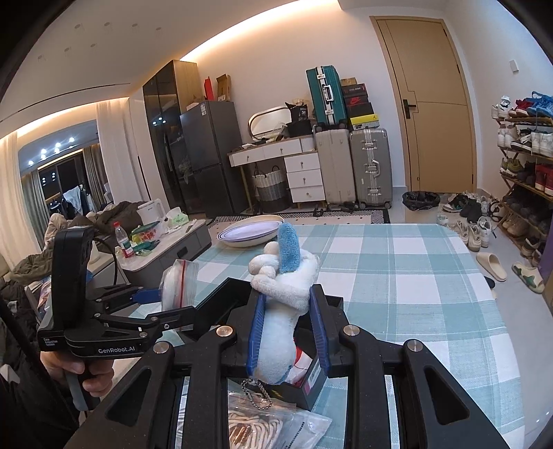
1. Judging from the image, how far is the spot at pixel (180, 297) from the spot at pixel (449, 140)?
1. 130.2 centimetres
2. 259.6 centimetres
2
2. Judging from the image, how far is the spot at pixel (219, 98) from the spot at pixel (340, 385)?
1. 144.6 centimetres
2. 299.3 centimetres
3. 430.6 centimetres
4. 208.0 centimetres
2
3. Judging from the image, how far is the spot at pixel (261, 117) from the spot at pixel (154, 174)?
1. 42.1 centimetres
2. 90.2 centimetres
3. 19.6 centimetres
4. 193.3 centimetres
4
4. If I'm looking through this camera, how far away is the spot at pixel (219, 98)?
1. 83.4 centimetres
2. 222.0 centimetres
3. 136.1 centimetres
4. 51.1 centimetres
2
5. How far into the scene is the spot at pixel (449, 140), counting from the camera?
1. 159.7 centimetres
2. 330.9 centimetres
1
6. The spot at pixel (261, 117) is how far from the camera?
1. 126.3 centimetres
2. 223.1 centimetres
2
